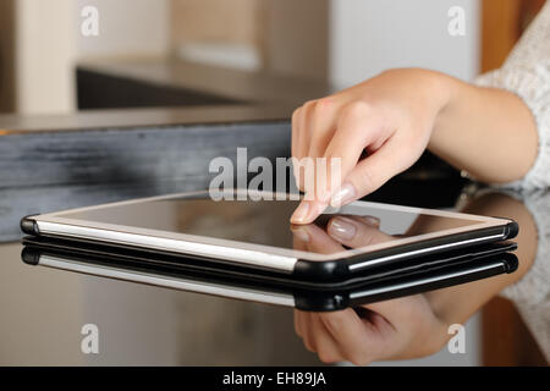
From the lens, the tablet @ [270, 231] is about 73.9 cm away.
